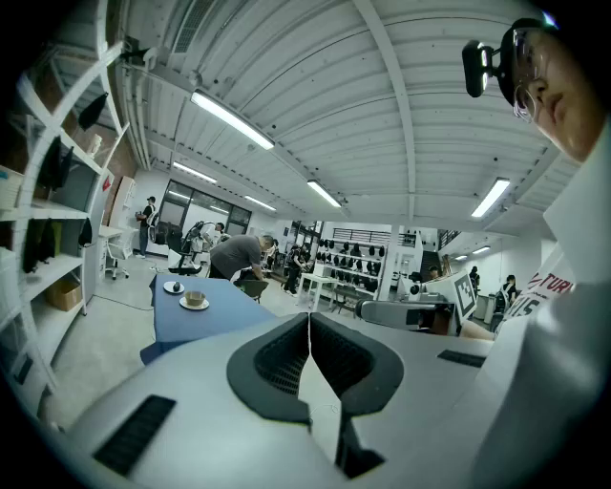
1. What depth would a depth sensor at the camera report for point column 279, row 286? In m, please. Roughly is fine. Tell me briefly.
Approximately 4.4 m.
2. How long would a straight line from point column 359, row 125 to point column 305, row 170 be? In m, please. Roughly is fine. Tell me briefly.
That's roughly 1.4 m.
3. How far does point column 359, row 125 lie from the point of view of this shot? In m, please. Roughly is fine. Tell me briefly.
Looks like 1.5 m.
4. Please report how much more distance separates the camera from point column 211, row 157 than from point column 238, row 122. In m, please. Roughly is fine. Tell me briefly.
1.5 m behind.
